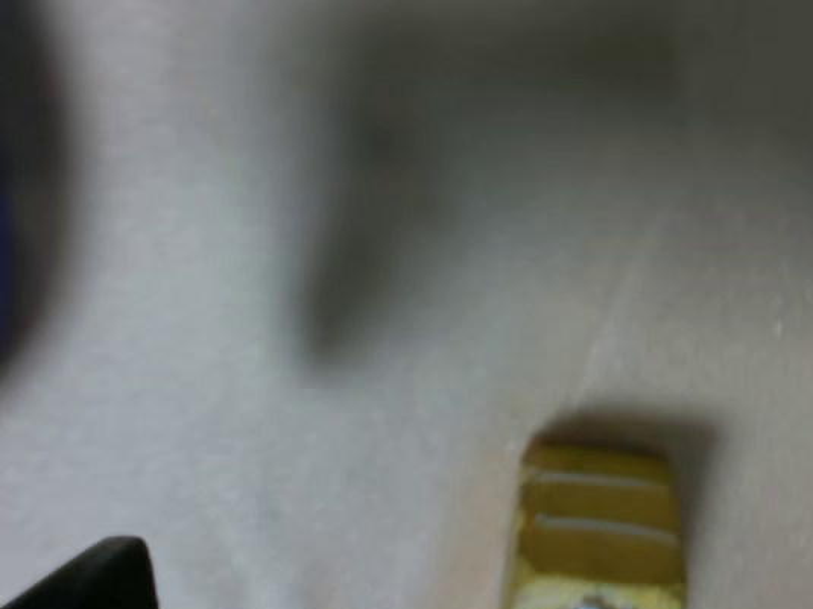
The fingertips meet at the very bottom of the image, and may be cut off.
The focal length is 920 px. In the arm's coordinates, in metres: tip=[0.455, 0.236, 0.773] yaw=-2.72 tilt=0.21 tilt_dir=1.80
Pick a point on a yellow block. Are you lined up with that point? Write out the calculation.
Yellow block: pixel (597, 533)
Where the gripper would land: (521, 502)
Error right in the image ≈ 0.011 m
Error up in the image ≈ -0.005 m
Image right, in the arm's axes = (cos(yaw), sin(yaw)) = (cos(-2.72), sin(-2.72)) = (-0.912, -0.409)
Image up, in the arm's axes = (-sin(yaw), cos(yaw)) = (0.409, -0.912)
Move = error right × image right + error up × image up = 0.011 × (-0.912, -0.409) + (-0.005) × (0.409, -0.912) = (-0.012, 0.000) m
Target = tip + move = (0.455, 0.236) + (-0.012, 0.000) = (0.443, 0.236) m
Length of the move = √((-0.012)² + 0.000²) = 0.012 m
Lined up (within 0.02 m)? 0.012 < 0.02, so yes
